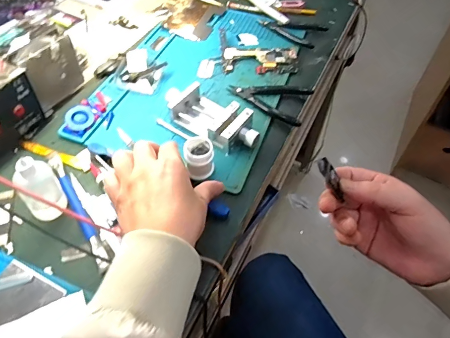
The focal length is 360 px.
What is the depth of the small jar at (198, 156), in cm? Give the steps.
Edges: (197, 136), (197, 181)
Real size across the line of sight: about 5.3 cm
Size in pixels = 181 - 136 = 45 px
Depth = focal length * real size / size in pixels = 360 * 5.3 / 45 = 42.4 cm
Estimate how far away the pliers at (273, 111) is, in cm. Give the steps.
Edges: (231, 93), (296, 117)
Real size across the line of sight: about 10.1 cm
Size in pixels = sqrt((296 - 231)^2 + (117 - 93)^2) = 69 px
Depth = focal length * real size / size in pixels = 360 * 10.1 / 69 = 52.7 cm
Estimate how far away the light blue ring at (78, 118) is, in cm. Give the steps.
Edges: (64, 119), (95, 119)
Real size across the line of sight: about 4.1 cm
Size in pixels = 95 - 64 = 31 px
Depth = focal length * real size / size in pixels = 360 * 4.1 / 31 = 47.6 cm
